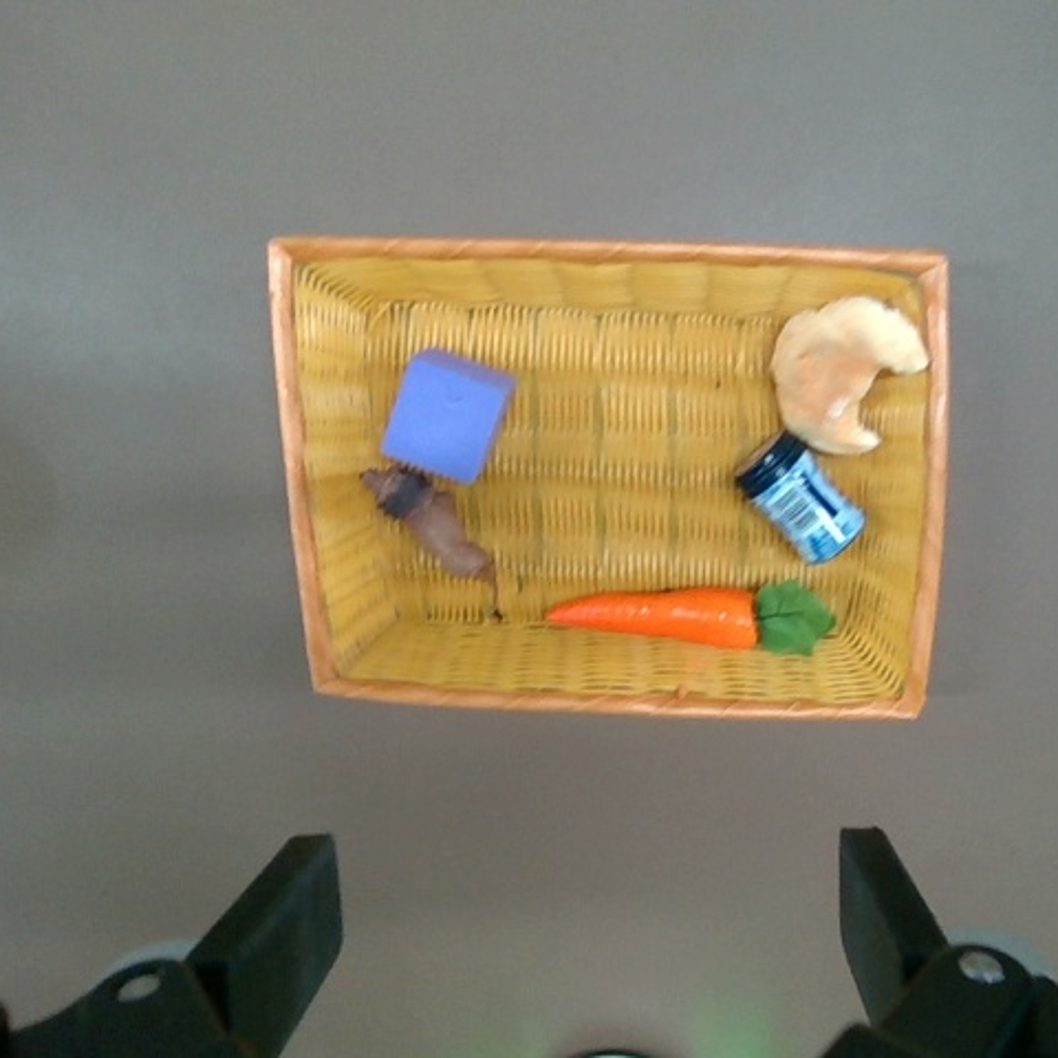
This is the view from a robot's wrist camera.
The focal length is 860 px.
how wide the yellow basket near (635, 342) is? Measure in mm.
About 394 millimeters
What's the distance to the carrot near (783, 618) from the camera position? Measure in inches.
About 21.8 inches
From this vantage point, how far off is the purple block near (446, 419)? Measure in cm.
About 50.8 centimeters
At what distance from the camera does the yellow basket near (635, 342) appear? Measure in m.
About 0.555 meters
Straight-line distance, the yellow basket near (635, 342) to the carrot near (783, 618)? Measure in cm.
About 20.3 centimeters
